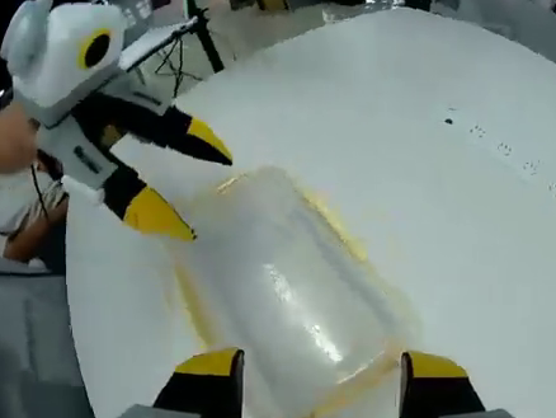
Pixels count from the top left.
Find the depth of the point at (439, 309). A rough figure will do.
18cm
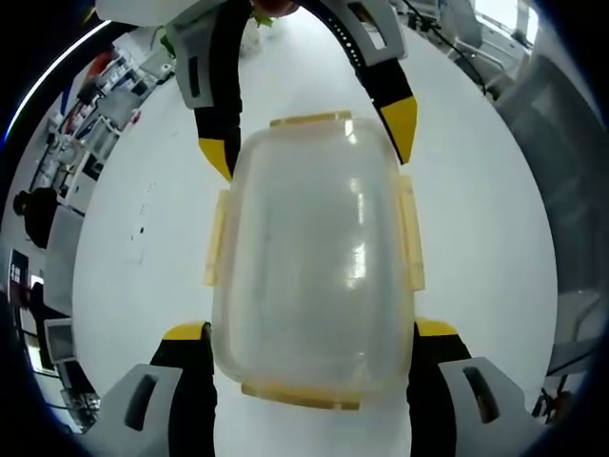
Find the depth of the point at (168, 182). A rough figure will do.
25cm
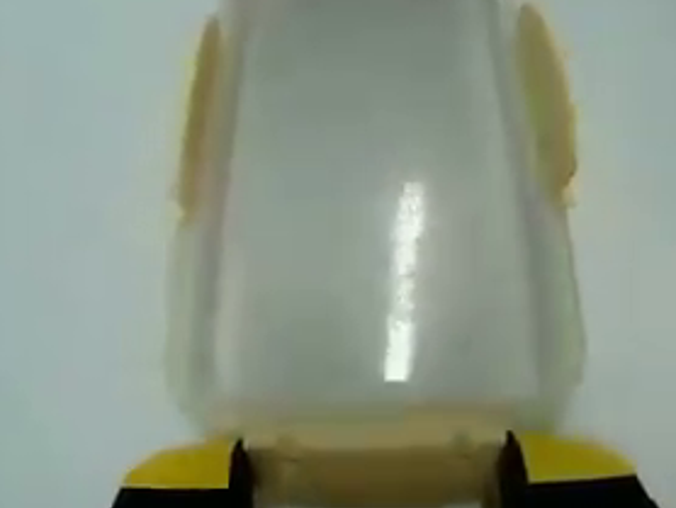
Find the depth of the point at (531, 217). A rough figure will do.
14cm
